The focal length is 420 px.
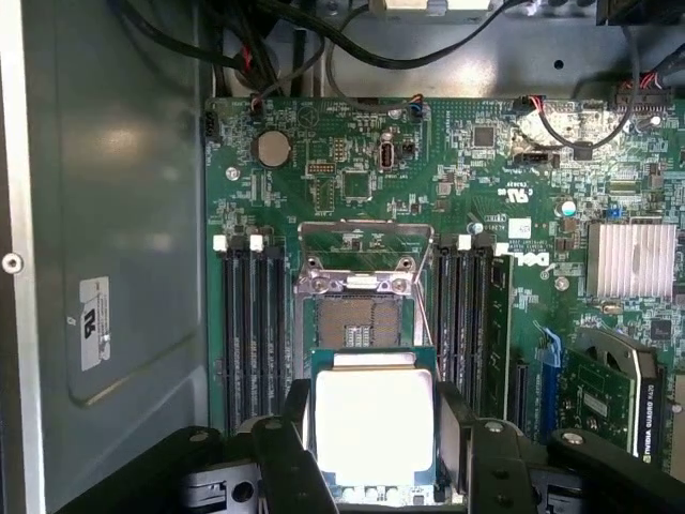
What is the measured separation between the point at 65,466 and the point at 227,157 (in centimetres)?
17.4

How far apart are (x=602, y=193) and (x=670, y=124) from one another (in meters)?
0.056

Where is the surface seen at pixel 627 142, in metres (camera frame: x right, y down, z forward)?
(0.169, -0.070, 0.246)

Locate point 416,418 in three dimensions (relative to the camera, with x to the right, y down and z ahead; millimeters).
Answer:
(23, 49, 132)

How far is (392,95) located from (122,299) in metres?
0.191

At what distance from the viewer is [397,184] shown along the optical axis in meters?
0.249

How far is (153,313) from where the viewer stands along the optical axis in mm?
192

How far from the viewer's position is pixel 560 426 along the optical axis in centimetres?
24.0

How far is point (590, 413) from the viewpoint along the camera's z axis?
0.212 metres

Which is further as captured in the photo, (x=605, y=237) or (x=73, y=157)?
(x=605, y=237)

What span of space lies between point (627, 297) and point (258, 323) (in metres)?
0.223

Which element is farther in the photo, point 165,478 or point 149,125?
point 149,125

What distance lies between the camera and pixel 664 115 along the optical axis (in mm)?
244

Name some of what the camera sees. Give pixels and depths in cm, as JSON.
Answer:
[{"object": "open socket", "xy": [358, 320], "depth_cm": 24.9}, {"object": "green motherboard", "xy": [353, 182], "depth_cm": 25.0}, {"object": "cpu", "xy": [376, 425], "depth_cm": 13.2}]

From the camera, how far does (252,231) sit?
9.92 inches

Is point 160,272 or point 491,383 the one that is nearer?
point 160,272

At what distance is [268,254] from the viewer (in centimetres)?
23.7

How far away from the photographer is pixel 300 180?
250 mm
